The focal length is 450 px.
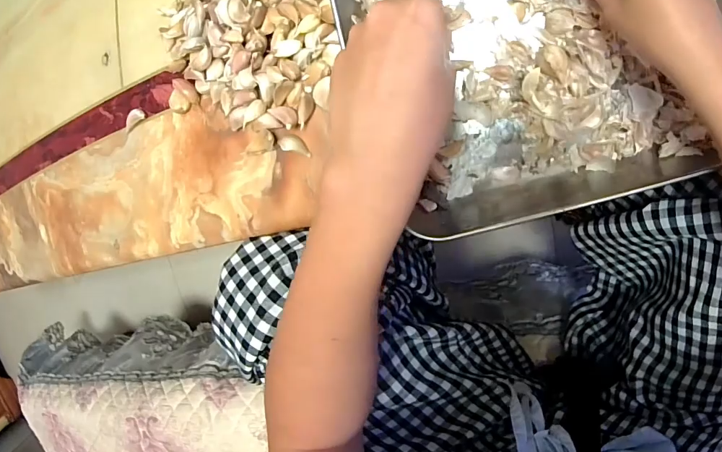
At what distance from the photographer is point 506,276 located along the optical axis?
0.605 metres

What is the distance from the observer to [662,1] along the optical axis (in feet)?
0.504

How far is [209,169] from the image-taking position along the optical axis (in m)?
0.326

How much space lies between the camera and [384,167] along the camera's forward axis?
0.188 metres

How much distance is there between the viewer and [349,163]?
0.190m

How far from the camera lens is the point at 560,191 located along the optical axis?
0.272 metres

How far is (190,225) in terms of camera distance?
1.127ft

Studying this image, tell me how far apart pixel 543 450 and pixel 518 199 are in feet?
0.573

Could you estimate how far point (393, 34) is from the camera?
186mm

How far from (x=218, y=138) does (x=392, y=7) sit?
182 mm

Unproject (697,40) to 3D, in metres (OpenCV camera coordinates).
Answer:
(0.153, -0.090, 0.152)

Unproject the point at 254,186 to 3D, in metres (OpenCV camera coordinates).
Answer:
(-0.079, -0.028, 0.320)

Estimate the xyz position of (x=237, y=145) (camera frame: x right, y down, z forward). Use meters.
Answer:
(-0.092, -0.057, 0.315)

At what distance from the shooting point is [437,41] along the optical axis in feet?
0.618

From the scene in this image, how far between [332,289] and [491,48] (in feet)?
0.573
